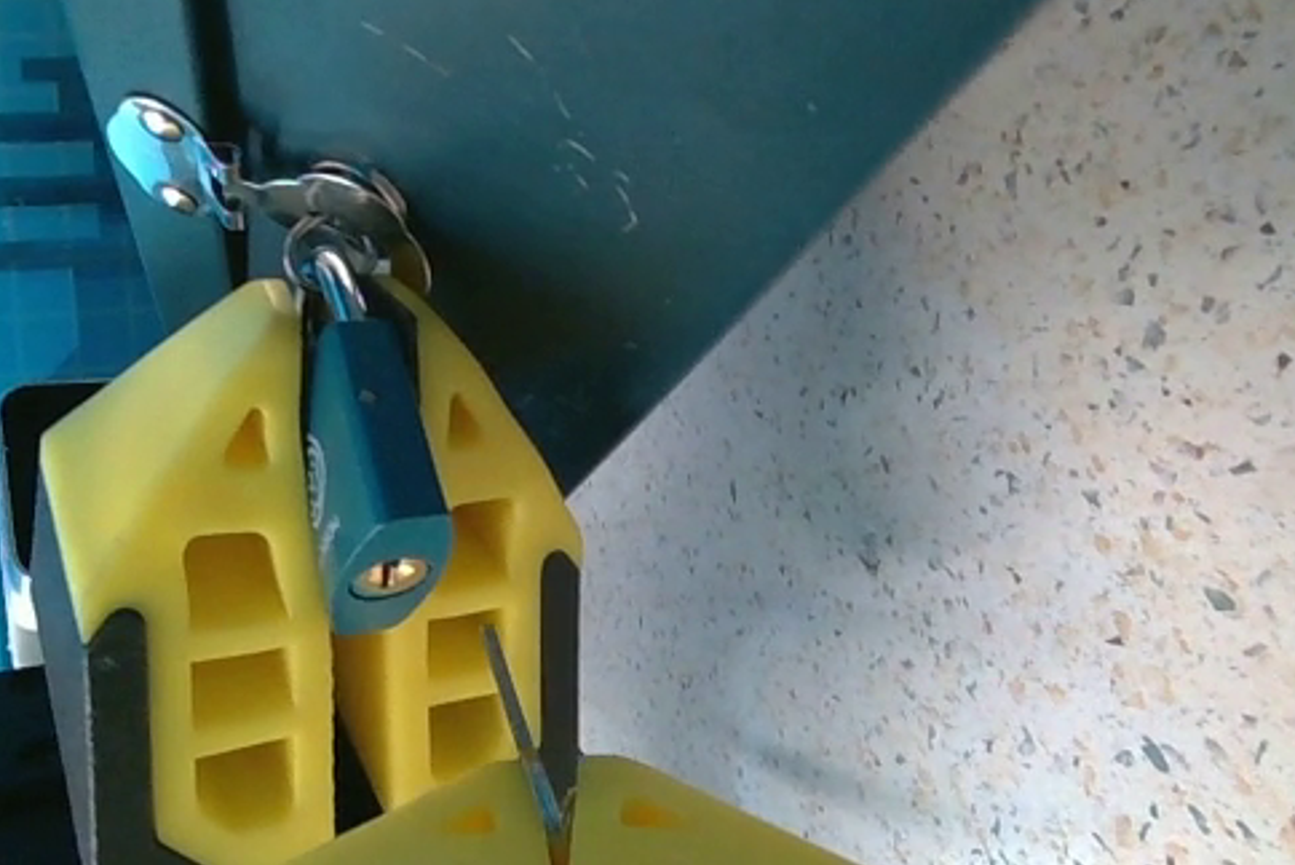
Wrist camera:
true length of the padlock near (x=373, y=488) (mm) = 42
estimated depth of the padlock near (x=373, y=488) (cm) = 10
